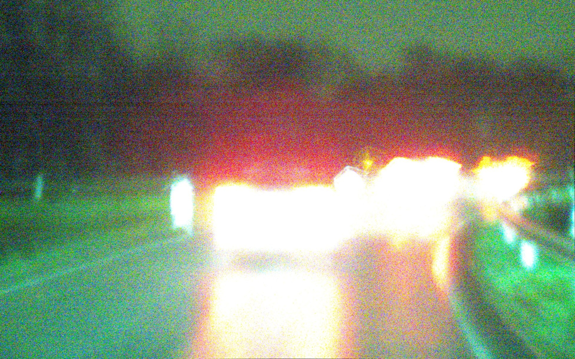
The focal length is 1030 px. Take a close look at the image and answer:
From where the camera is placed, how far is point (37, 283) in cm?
1266

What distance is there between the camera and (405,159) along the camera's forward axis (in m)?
33.5

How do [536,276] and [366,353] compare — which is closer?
[366,353]

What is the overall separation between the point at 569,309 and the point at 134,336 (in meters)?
4.32

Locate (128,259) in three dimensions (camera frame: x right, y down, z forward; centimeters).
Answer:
(-245, 130, 1599)

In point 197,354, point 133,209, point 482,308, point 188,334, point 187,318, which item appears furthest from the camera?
point 133,209

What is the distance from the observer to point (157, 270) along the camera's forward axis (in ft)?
46.1

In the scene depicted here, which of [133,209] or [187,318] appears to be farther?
[133,209]

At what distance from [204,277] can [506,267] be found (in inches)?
165

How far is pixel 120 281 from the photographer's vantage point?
509 inches

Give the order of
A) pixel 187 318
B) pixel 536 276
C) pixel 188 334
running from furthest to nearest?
pixel 536 276, pixel 187 318, pixel 188 334

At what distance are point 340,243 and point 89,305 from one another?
436cm

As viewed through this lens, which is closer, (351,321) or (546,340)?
(546,340)

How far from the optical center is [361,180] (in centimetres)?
4014

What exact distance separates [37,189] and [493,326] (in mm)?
29372

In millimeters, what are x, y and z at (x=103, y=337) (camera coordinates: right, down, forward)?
(-1559, 1374, 8792)

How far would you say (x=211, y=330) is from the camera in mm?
9390

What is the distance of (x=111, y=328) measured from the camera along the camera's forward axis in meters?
9.26

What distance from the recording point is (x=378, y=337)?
30.3 feet

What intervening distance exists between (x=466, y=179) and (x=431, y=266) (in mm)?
20371

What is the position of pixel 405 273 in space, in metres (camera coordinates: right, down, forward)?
(1.69, 1.36, 14.46)

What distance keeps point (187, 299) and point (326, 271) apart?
11.1ft

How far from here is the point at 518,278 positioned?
1295cm
